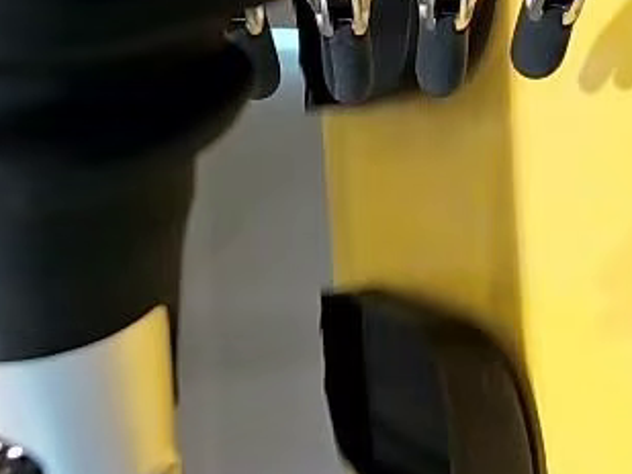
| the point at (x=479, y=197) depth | 33.6 cm |
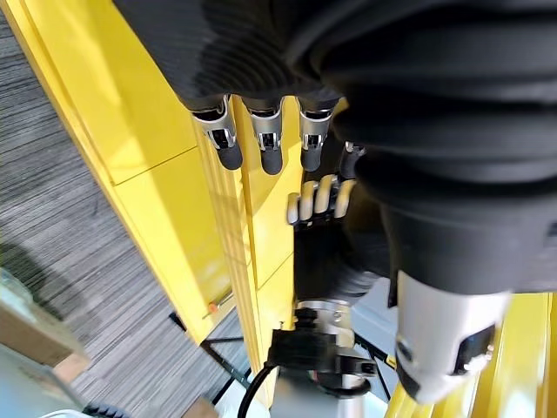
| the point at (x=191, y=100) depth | 10.0 cm |
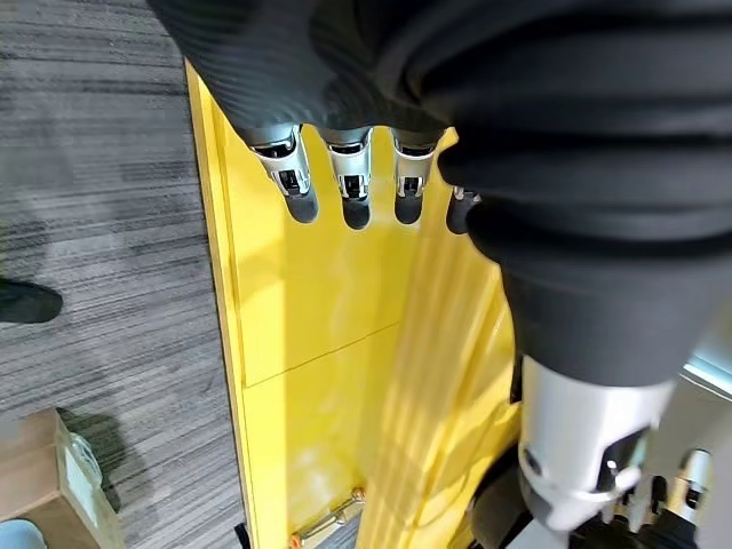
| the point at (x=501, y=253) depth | 6.7 cm |
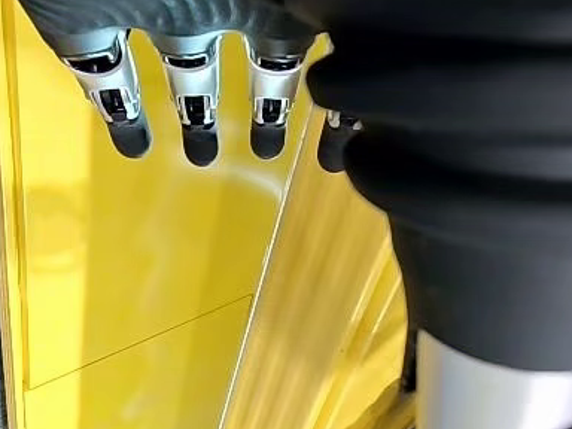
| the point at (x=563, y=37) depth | 5.1 cm |
